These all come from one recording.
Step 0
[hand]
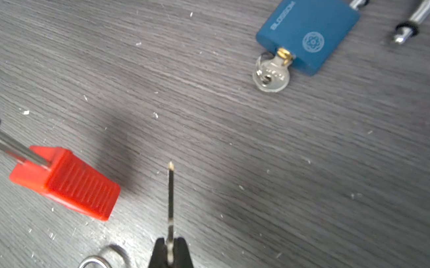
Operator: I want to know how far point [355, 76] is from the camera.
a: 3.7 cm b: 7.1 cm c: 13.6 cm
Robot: c: 13.6 cm
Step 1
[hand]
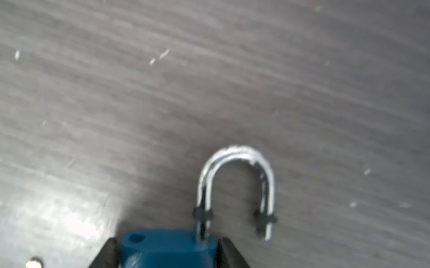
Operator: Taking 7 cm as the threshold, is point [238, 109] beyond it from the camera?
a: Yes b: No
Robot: a: Yes
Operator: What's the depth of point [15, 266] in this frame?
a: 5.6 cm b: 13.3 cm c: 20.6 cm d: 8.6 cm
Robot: d: 8.6 cm
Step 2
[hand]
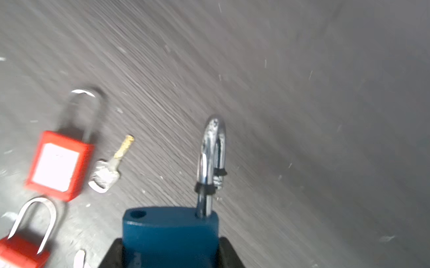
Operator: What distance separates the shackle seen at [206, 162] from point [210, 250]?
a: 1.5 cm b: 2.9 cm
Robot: b: 2.9 cm
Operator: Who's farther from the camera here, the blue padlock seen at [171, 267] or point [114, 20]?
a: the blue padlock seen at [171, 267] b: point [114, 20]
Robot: b: point [114, 20]
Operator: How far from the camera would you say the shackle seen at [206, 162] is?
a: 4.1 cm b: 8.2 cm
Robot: b: 8.2 cm
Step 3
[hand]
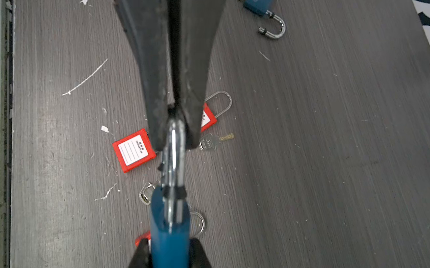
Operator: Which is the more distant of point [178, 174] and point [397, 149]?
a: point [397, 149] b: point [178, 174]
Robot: a: point [397, 149]
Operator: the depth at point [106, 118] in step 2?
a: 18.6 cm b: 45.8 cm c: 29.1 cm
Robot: a: 18.6 cm
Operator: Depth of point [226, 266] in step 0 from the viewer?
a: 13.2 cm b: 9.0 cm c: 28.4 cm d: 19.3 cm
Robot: a: 13.2 cm
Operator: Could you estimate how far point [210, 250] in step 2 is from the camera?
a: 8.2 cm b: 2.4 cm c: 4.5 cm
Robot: a: 8.2 cm
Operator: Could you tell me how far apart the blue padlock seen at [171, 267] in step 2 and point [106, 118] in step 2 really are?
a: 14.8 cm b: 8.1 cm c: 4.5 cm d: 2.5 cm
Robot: a: 14.8 cm
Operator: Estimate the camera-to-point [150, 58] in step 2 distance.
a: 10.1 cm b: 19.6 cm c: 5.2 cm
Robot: b: 19.6 cm
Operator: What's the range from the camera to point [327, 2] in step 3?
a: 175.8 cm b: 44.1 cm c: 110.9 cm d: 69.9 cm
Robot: b: 44.1 cm
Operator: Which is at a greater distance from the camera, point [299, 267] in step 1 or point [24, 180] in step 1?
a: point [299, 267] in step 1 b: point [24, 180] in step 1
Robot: a: point [299, 267] in step 1
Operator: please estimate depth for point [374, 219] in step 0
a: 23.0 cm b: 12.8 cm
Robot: b: 12.8 cm
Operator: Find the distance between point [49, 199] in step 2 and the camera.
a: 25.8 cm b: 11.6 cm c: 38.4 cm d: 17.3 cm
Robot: d: 17.3 cm
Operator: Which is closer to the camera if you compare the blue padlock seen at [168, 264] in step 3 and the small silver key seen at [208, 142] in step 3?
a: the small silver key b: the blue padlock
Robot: b: the blue padlock
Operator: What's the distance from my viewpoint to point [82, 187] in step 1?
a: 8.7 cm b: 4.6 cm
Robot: a: 8.7 cm
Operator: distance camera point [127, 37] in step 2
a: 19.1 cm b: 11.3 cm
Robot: a: 19.1 cm
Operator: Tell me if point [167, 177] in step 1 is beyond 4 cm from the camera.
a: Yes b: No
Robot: a: Yes
